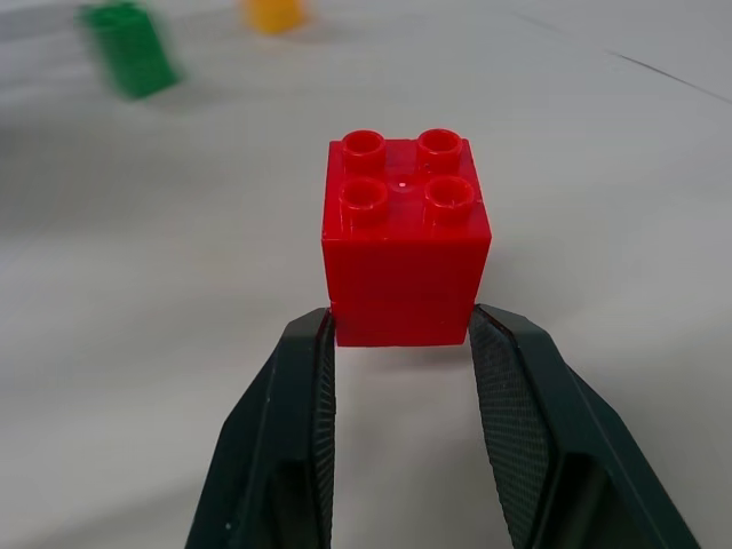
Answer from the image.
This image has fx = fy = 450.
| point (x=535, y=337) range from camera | 0.076 m. |
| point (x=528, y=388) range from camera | 0.066 m. |
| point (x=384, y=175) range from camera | 0.090 m. |
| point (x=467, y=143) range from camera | 0.095 m. |
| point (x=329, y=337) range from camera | 0.087 m. |
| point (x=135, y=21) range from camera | 0.215 m. |
